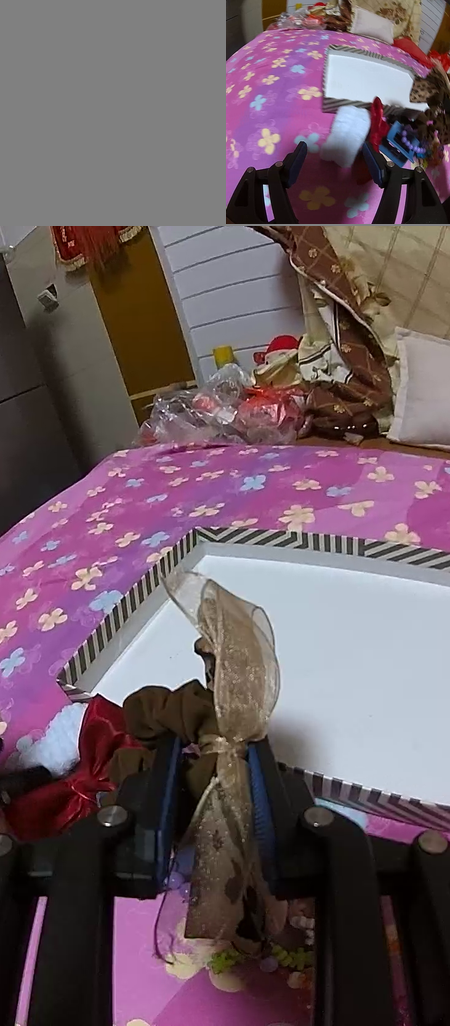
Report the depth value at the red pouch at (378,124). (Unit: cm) 12.9 cm.
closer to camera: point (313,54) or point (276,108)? Point (276,108).
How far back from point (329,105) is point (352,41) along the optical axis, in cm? 29.1 cm.
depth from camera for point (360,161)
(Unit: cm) 14.0 cm.
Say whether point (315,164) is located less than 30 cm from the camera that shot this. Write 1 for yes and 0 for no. 1
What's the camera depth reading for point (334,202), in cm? 10.0 cm.
